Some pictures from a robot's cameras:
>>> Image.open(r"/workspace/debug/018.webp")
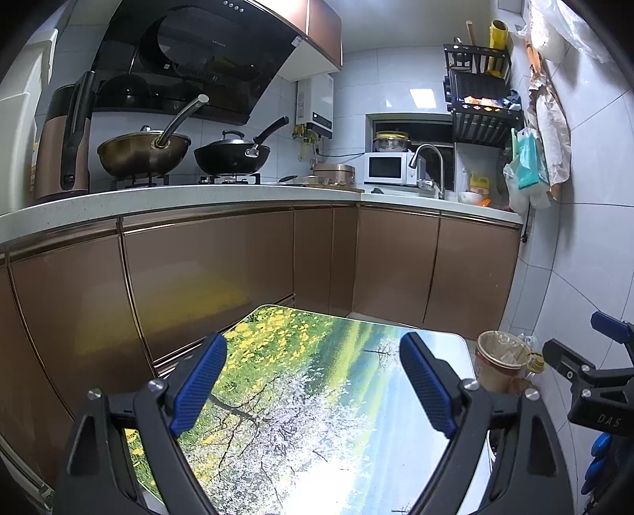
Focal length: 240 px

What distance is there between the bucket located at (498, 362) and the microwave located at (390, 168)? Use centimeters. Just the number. 146
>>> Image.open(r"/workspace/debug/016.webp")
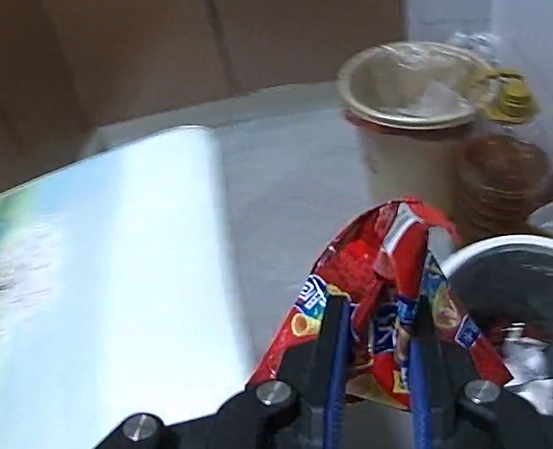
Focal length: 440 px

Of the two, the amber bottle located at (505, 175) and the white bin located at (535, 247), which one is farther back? amber bottle
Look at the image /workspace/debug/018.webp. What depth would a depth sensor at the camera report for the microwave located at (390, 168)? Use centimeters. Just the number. 163
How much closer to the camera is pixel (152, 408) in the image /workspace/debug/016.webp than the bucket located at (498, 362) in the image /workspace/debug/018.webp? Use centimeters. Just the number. 42
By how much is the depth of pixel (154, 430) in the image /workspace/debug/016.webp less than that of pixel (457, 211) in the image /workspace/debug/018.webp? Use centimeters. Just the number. 95
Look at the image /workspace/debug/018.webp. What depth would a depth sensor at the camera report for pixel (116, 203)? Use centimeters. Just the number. 32
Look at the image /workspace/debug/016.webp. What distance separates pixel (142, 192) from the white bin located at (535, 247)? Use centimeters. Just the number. 42
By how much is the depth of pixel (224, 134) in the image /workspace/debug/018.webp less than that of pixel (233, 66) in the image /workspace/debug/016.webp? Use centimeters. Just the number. 22
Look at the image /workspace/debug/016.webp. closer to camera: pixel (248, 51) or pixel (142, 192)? pixel (142, 192)
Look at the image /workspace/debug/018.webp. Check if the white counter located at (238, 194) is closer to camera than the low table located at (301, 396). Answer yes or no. No
